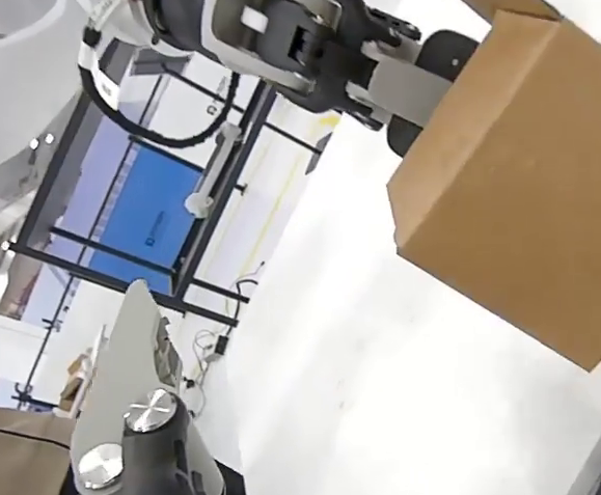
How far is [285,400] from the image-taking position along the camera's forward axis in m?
0.510

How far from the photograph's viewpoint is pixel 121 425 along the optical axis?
9.7cm

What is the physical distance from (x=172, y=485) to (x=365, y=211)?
44.1 centimetres

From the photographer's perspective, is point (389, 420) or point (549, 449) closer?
point (549, 449)

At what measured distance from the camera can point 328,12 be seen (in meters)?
0.194

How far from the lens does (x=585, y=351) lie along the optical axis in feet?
0.487

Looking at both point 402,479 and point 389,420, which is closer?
point 402,479

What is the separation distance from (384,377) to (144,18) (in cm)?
25.7

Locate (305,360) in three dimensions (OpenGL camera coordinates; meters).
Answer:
(-0.001, -0.115, -0.502)

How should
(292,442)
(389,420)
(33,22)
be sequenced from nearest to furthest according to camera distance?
(33,22)
(389,420)
(292,442)

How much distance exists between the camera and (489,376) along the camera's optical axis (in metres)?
0.251

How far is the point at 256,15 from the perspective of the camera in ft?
0.677

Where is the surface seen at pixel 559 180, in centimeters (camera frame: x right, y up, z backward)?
(7.1, 1.9, -13.1)

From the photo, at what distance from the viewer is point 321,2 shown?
195 millimetres

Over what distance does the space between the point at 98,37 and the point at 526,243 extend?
202 mm

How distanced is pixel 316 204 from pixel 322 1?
484mm

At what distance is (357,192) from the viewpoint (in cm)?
55.2

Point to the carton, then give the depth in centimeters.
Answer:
(575, 210), 13.3 centimeters
